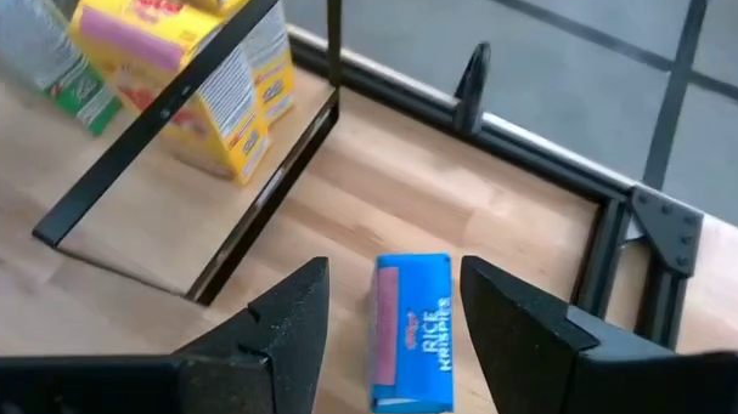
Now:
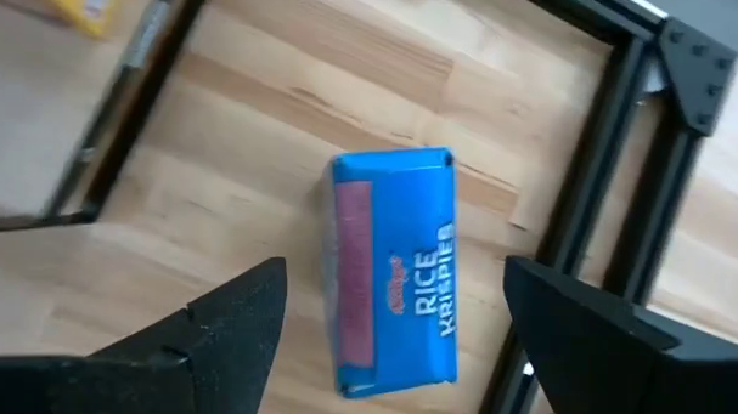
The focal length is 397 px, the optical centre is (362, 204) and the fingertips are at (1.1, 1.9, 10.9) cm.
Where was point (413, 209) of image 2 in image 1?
[423, 284]
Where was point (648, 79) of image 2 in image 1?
[628, 229]
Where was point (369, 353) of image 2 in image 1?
[392, 375]
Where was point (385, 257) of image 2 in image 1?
[405, 312]
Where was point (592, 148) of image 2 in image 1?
[587, 279]
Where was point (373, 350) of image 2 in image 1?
[395, 372]
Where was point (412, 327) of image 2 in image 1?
[421, 359]
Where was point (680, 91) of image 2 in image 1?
[655, 239]
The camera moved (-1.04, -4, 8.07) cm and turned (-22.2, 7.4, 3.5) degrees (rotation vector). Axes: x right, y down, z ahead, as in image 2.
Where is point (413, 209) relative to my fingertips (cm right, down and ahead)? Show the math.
Match in image 1: (423, 284)
Lens distortion: small
With the camera's turn undone = (423, 284) rotated by (22.2, -7.4, -3.5) degrees = (371, 126)
Parallax in y = 126 - 209 = -83 px
Pixels from centre = 126 - 204 = -78 px
Depth = (focal length * move down - pixels from centre * move ahead) / parallax = (397 * (-4) - (-78) * 8.07) / (-83) = (-1588 - (-629.46)) / (-83) = -958.54 / (-83) = 11.5 cm
Right of the camera = (x - centre x) * depth / focal length = (413 - 362) * 11.5 / 397 = 1.5 cm
Down from the camera = (y - centre y) * depth / focal length = (209 - 204) * 11.5 / 397 = 0.1 cm
Offset = (right, down, depth) - fingertips = (1.5, 0.1, 11.5) - (1.1, 1.9, 10.9) = (0.4, -1.8, 0.6) cm
If I closed now, would that point be between the fingertips? maybe
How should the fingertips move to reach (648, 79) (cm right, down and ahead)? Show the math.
Match in image 1: (628, 229)
Lens distortion: small
With the camera's turn undone = (628, 229) rotated by (22.2, -7.4, -3.5) degrees = (568, 59)
Parallax in x = 568 - 648 = -80 px
Pixels from centre = 568 - 362 = 206 px
Depth = (focal length * move right - pixels from centre * move ahead) / parallax = (397 * (-1.04) - 206 * 8.07) / (-80) = (-412.88 - 1662.42) / (-80) = -2075.3 / (-80) = 25.9 cm
Right of the camera: about 19.0 cm
Down from the camera: about -8.3 cm
Offset = (right, down, depth) - fingertips = (19.0, -8.3, 25.9) - (1.1, 1.9, 10.9) = (17.9, -10.2, 15.0) cm
If I closed now, would that point be between the fingertips? no
